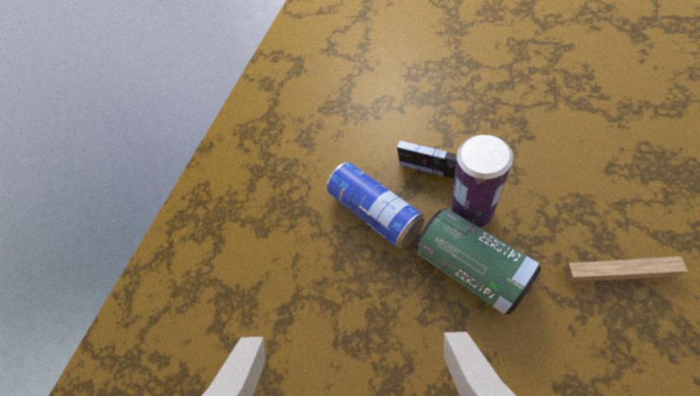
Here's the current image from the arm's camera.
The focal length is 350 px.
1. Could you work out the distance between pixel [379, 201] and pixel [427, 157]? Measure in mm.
approx. 95 mm
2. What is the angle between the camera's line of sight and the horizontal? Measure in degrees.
approx. 60°
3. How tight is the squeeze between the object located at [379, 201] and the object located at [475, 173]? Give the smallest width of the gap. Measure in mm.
approx. 39 mm
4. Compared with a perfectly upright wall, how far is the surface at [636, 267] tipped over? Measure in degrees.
approx. 90°
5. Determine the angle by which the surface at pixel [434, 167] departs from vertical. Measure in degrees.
approx. 0°
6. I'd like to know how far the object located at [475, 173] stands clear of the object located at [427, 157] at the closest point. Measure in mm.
approx. 20 mm
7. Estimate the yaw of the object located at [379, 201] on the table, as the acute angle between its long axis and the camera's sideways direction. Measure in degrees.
approx. 44°
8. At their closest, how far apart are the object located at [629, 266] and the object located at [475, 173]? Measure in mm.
approx. 95 mm
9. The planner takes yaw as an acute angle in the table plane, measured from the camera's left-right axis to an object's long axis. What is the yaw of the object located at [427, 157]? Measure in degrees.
approx. 24°
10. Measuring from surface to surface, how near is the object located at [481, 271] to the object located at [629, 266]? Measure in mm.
approx. 37 mm
